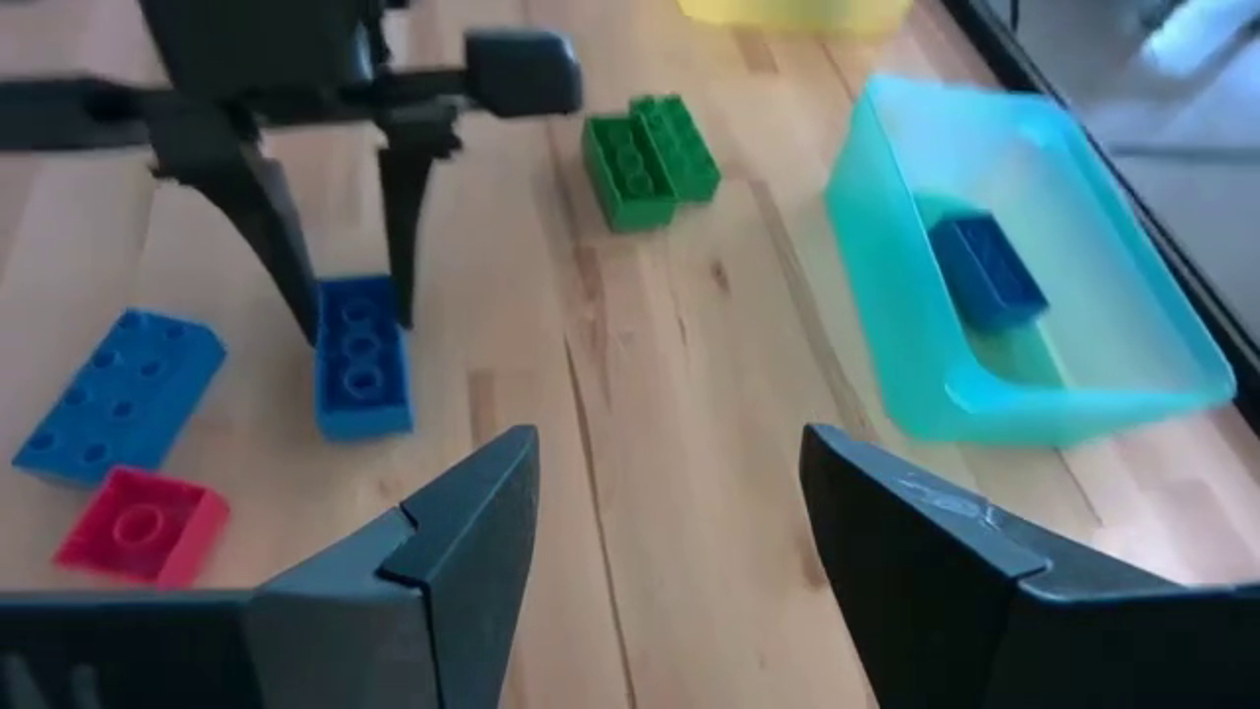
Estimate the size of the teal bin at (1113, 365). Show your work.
True span ≈ 18.9 cm
Edges: (971, 89), (1074, 442)
Apparent span = √((1074 − 971)² + (442 − 89)²) = 368 px
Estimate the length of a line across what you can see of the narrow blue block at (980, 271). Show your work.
True span ≈ 6.6 cm
Edges: (947, 219), (1015, 325)
Apparent span = √((1015 − 947)² + (325 − 219)²) = 126 px
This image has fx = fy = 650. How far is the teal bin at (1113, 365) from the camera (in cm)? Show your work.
Distance = focal length × true span ÷ apparent span = 650 × 18.9 ÷ 368 = 33.4 cm
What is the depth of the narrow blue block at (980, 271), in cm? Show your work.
Distance = focal length × true span ÷ apparent span = 650 × 6.6 ÷ 126 = 34.0 cm
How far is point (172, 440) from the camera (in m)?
0.230
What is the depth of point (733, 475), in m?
0.269
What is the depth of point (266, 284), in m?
0.274
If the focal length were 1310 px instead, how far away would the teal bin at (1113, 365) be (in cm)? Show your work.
Distance = focal length × true span ÷ apparent span = 1310 × 18.9 ÷ 368 = 67.3 cm
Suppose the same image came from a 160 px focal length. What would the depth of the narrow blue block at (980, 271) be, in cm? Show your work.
Distance = focal length × true span ÷ apparent span = 160 × 6.6 ÷ 126 = 8.4 cm
